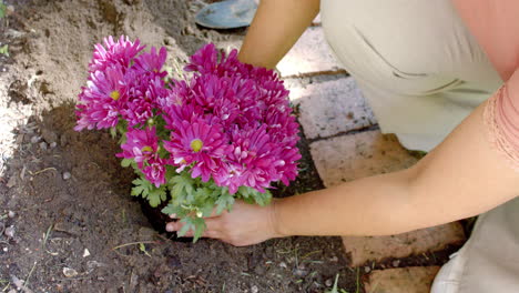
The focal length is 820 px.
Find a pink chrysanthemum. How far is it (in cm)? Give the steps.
Pixel: (197, 148)
Opposite edges: (171, 133), (223, 165)
Size in pixels = sqrt((223 - 171)^2 + (165 - 133)^2) = 61 px
True size: about 8.2 cm
Depth = focal length * true size / size in pixels = 820 * 8.2 / 61 = 110.2 cm
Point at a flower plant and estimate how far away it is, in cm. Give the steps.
Pixel: (192, 128)
Opposite edges: (88, 79), (296, 174)
Size in pixels = sqrt((296 - 88)^2 + (174 - 79)^2) = 229 px
True size: about 32.3 cm
Depth = focal length * true size / size in pixels = 820 * 32.3 / 229 = 115.7 cm
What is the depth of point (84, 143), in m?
1.398
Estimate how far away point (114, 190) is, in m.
1.375
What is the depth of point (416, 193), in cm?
113.9
